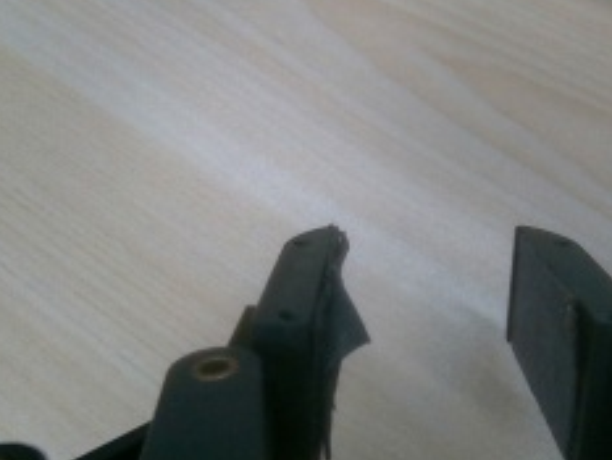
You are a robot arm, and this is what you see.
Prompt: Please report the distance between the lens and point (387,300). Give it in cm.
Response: 12.9

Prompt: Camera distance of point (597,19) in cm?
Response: 15.0

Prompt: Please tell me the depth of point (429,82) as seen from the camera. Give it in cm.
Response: 15.0

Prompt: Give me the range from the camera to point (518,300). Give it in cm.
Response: 9.8

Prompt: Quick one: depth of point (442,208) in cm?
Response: 13.8

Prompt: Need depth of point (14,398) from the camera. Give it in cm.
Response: 13.9

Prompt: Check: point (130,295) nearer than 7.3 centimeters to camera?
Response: No.

